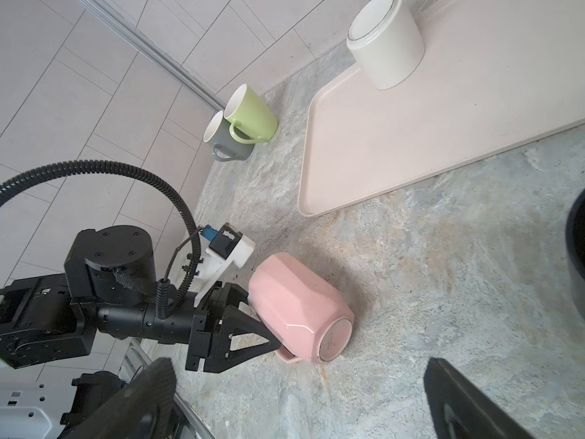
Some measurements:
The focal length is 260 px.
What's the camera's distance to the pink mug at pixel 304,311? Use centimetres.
26.6 cm.
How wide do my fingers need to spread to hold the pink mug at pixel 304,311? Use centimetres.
8.2 cm.
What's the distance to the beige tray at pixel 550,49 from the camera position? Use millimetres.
255 mm.
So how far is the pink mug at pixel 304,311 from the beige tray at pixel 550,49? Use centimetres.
34.1 cm.
